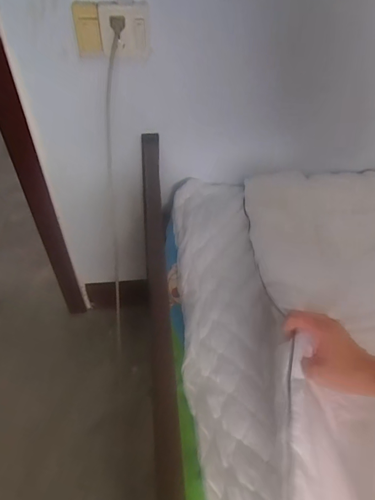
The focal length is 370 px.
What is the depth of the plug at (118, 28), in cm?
64.3
